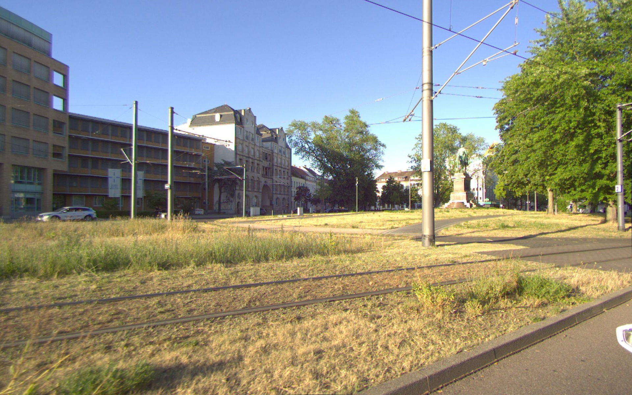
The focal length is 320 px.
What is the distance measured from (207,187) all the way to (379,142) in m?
40.4

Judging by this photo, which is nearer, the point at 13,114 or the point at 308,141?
the point at 13,114

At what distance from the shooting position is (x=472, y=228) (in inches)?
723

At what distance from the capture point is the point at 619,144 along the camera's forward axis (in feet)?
69.0

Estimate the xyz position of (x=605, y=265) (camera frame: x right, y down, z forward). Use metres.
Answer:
(6.76, 1.49, 7.64)

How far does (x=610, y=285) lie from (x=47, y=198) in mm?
59909

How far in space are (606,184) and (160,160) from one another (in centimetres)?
6646

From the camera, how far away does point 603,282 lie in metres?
5.74

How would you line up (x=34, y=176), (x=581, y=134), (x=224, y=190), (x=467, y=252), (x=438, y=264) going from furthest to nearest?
(x=224, y=190)
(x=34, y=176)
(x=581, y=134)
(x=467, y=252)
(x=438, y=264)

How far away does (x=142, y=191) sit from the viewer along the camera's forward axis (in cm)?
6292

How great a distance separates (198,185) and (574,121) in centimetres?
6626

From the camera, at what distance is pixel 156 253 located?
7781mm

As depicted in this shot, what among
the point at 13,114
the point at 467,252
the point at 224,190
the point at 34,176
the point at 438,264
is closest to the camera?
the point at 438,264

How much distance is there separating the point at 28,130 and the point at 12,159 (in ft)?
14.7

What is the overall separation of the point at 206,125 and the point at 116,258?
7449 cm

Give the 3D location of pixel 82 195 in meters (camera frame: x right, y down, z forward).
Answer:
(-40.32, -0.80, 55.49)

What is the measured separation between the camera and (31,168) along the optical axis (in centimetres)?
4480

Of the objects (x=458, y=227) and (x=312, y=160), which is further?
(x=312, y=160)

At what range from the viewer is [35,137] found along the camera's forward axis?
44.7 meters

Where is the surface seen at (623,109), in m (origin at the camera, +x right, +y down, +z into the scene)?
(18.48, -5.27, 19.60)

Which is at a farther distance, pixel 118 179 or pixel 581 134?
pixel 118 179

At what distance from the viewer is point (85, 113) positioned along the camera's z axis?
5545cm

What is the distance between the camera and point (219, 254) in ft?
27.6
